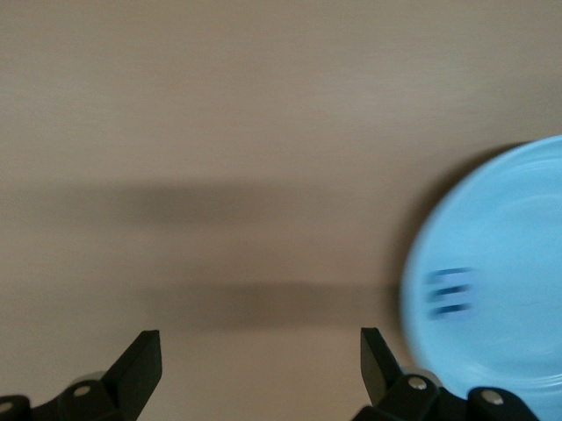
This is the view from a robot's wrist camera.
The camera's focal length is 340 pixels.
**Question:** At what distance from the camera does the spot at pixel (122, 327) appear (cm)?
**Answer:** 24.9

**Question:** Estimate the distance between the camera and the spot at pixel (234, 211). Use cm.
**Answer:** 23.2

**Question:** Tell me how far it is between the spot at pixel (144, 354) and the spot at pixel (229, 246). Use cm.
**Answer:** 11.1

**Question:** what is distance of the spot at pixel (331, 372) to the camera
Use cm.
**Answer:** 25.1

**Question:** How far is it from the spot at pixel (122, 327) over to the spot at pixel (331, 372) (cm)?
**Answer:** 15.8

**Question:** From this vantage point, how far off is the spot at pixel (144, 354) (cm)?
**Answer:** 13.1

